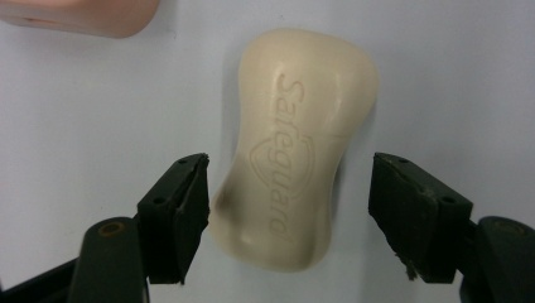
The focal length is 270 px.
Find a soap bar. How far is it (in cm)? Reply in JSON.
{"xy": [309, 81], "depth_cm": 9.5}
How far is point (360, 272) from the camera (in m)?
0.133
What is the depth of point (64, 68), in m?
0.130
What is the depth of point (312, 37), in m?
0.100
